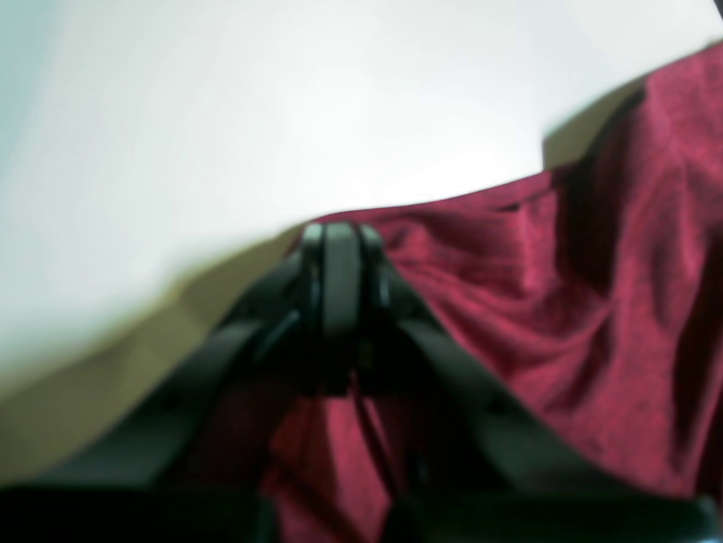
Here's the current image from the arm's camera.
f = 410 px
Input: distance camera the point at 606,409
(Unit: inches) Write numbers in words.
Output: Six inches
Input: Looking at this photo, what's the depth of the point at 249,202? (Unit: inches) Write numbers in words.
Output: Five inches
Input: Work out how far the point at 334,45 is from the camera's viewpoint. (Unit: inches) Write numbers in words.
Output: Five inches
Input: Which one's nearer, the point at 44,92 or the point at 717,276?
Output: The point at 44,92
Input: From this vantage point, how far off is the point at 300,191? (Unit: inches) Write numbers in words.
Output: Five inches
